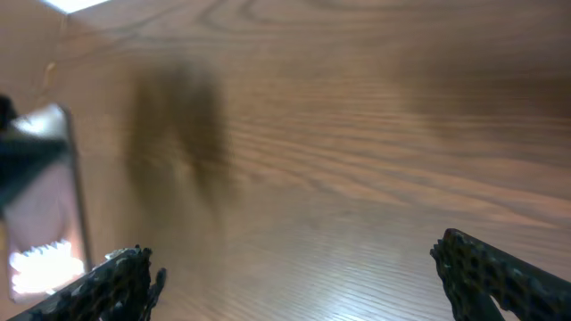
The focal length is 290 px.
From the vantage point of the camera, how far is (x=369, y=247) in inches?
11.00

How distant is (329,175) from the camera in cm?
31.4

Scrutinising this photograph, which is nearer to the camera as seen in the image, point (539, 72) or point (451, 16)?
point (539, 72)

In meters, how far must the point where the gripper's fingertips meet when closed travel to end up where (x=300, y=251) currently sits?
0.229

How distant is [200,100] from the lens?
434mm

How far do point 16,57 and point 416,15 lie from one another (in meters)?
0.846

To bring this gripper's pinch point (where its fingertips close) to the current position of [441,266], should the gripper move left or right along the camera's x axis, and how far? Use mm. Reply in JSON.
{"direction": "right", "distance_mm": 52}

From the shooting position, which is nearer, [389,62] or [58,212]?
[58,212]

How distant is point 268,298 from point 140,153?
31.7 centimetres

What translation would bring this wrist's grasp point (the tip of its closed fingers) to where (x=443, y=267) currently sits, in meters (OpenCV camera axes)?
(0.052, 0.000, -0.003)

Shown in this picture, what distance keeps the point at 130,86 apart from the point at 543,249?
60.8 centimetres

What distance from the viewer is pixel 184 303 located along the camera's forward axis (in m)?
0.375

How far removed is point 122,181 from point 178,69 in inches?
8.35

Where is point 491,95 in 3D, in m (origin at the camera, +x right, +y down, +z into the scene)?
(0.186, -0.056, 0.255)

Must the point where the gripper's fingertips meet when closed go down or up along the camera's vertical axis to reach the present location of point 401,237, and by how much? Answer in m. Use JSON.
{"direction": "down", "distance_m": 0.038}

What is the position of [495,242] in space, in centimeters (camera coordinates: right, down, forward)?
(17.4, 6.8, 23.4)

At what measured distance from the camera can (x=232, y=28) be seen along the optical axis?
43.2 cm

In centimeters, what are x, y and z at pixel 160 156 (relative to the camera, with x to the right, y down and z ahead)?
(-19.3, -0.4, 45.4)

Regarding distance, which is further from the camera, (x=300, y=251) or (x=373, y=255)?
(x=300, y=251)

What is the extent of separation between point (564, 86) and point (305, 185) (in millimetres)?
240

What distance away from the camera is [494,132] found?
0.249 meters

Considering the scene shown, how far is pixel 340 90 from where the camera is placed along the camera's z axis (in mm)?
327

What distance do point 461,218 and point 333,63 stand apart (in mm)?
210

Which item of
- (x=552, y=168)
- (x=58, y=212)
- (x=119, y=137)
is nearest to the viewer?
(x=552, y=168)

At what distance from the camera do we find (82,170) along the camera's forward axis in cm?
55.7

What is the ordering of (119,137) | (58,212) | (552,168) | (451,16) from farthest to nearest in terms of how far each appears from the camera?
(119,137)
(451,16)
(58,212)
(552,168)

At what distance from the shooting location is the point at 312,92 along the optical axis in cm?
34.4
